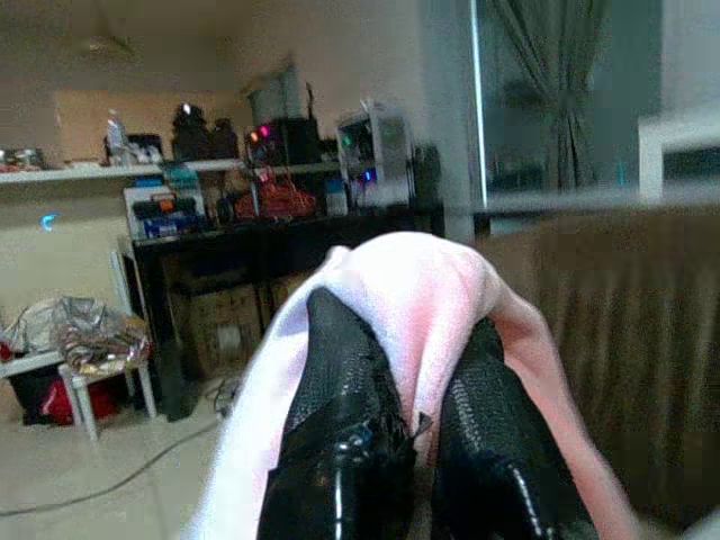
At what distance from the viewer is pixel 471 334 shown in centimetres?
7.1

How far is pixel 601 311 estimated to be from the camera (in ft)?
1.911

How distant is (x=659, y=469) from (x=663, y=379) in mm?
99

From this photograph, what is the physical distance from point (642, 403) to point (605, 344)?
7.6 cm

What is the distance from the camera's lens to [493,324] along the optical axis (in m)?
0.078

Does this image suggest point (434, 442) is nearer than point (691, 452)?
Yes

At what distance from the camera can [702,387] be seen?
0.490 meters

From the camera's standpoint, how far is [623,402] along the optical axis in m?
0.543

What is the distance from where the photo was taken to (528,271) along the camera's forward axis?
0.650 metres

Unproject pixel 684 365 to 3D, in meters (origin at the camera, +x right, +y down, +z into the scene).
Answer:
(0.358, 0.108, 0.507)

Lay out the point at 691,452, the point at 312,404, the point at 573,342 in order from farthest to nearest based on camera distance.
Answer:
the point at 573,342, the point at 691,452, the point at 312,404

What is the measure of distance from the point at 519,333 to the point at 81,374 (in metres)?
1.812

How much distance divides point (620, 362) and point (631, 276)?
4.34 inches

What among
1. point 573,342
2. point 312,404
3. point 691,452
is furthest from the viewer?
point 573,342

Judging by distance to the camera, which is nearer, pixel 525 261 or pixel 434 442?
pixel 434 442

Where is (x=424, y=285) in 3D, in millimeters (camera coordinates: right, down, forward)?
(10, 3, 75)

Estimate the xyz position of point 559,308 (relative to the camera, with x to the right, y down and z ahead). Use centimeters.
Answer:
(26.5, 5.5, 61.3)

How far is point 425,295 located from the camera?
74 millimetres

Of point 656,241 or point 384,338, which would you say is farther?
point 656,241

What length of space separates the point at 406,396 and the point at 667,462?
582 mm

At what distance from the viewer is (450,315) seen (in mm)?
71

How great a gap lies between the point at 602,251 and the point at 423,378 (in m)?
0.630

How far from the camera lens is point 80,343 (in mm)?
1588
